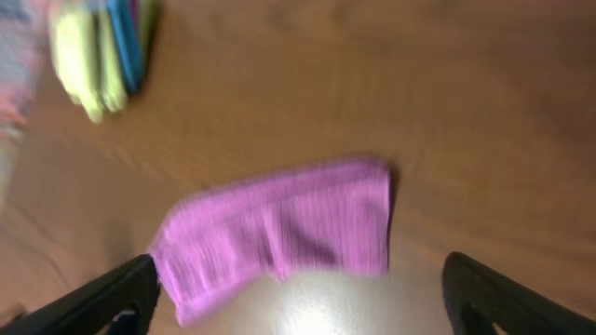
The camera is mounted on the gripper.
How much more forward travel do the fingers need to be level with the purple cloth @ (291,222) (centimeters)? 19.8
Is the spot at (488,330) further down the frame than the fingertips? yes
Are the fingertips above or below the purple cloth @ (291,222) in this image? below
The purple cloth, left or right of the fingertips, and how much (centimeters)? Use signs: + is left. +0.6
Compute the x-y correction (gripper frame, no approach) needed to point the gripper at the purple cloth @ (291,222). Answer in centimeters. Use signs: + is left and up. +0.6, -11.9
